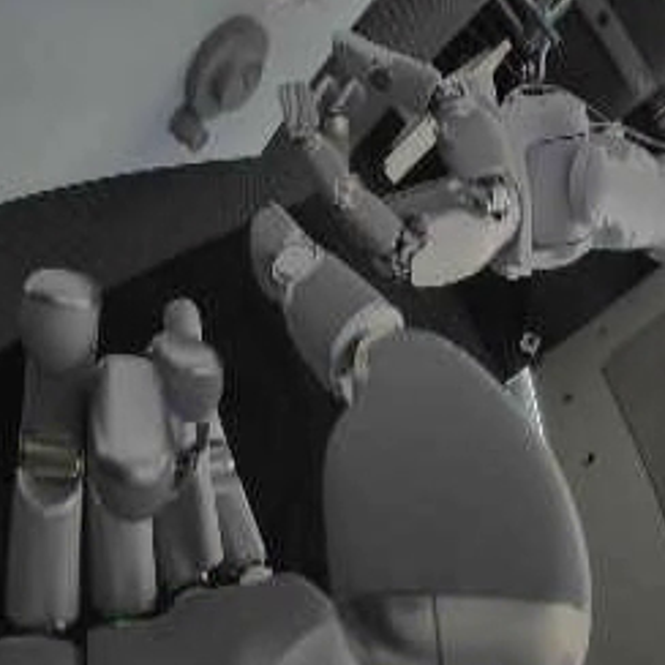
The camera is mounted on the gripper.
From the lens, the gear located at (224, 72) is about 19.0 cm away.
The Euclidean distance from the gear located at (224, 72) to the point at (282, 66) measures 9.7 cm.
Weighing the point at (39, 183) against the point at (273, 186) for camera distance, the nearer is the point at (39, 183).
